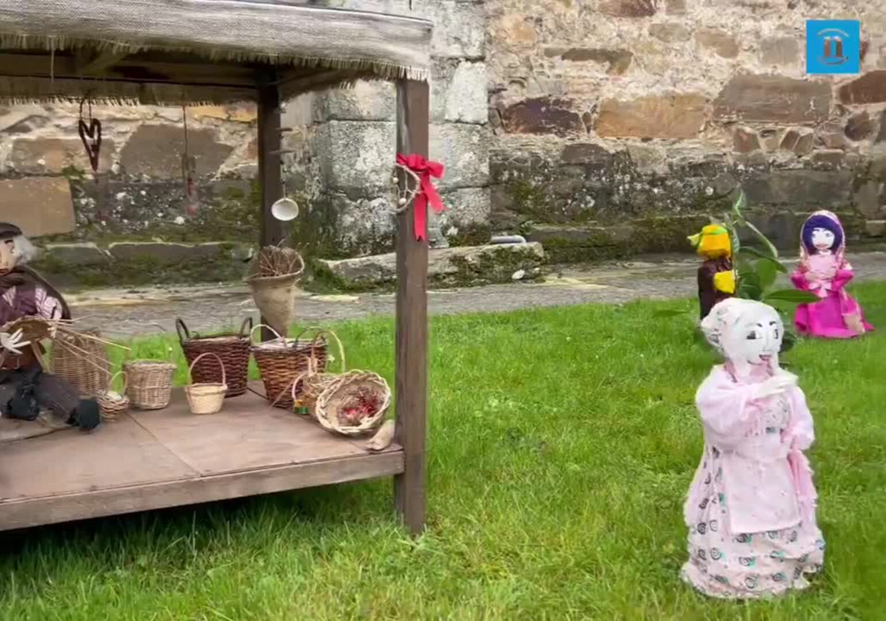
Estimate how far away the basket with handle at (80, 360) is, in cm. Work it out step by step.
Edges: (84, 331), (84, 396)
Actual span: about 22.9 cm
Span in the image = 396 - 331 = 65 px
Focal length: about 1030 px
Depth = focal length * actual span / span in the image = 1030 * 22.9 / 65 = 362.9 cm
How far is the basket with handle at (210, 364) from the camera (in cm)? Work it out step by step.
Edges: (243, 321), (242, 394)
Actual span: about 27.3 cm
Span in the image = sqrt((243 - 242)^2 + (394 - 321)^2) = 73 px
Depth = focal length * actual span / span in the image = 1030 * 27.3 / 73 = 385.2 cm
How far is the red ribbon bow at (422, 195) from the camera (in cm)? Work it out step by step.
Edges: (400, 153), (423, 241)
Actual span: about 25.9 cm
Span in the image = sqrt((423 - 400)^2 + (241 - 153)^2) = 91 px
Depth = focal length * actual span / span in the image = 1030 * 25.9 / 91 = 293.2 cm
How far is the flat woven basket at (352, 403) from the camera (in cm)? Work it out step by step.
Edges: (314, 403), (391, 403)
Actual span: about 24.5 cm
Span in the image = 391 - 314 = 77 px
Depth = focal length * actual span / span in the image = 1030 * 24.5 / 77 = 327.7 cm
